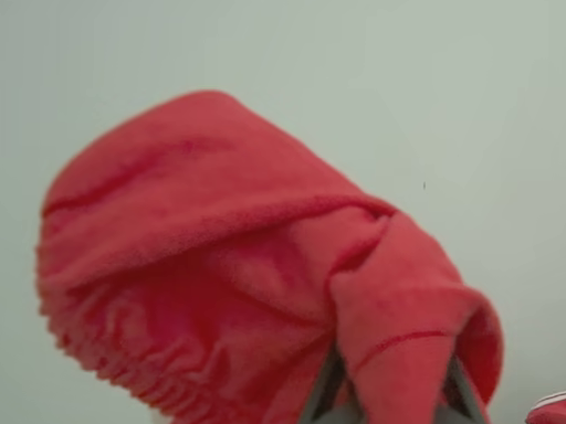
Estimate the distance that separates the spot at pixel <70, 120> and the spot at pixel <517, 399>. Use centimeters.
80.3 centimeters
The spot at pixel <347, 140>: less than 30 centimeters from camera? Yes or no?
no
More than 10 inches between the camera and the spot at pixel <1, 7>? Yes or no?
yes
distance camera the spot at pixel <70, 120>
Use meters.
0.548 meters
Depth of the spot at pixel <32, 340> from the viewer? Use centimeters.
57.8 centimeters
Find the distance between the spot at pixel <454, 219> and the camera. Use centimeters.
73.2 centimeters
